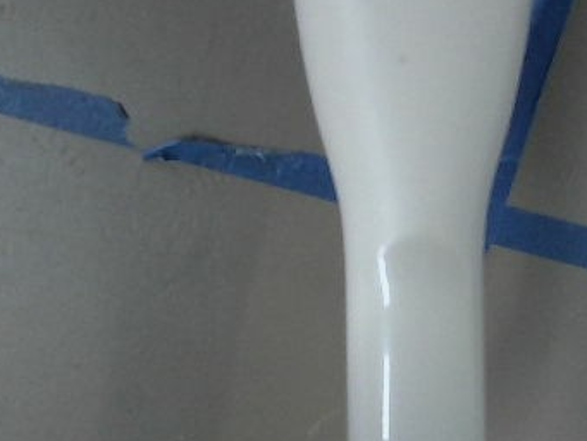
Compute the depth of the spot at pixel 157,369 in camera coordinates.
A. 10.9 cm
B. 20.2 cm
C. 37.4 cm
B.
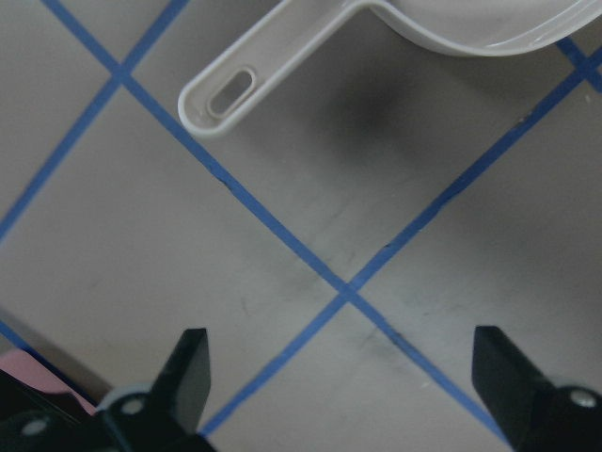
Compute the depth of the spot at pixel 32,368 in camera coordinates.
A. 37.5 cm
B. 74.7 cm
A.
